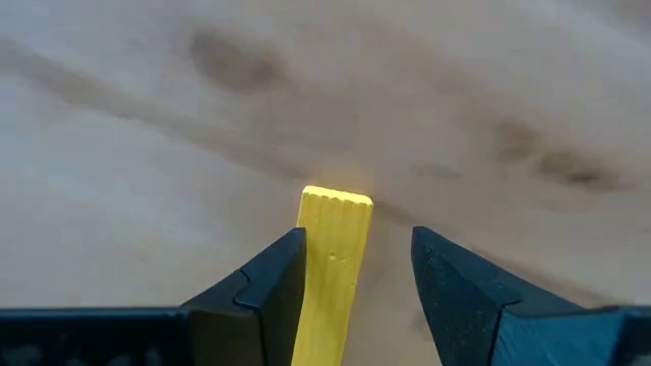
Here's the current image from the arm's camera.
> How far must the arm move sideways so the gripper is aligned with the yellow block? Use centimetres. Positive means right.
-0.9
> Estimate the distance from the camera to the yellow block. Use centimetres.
10.9
> Along the gripper's own up/down axis, how far is the yellow block from the gripper's pointing line? Use centimetres. Use signs: + is down.
-0.9
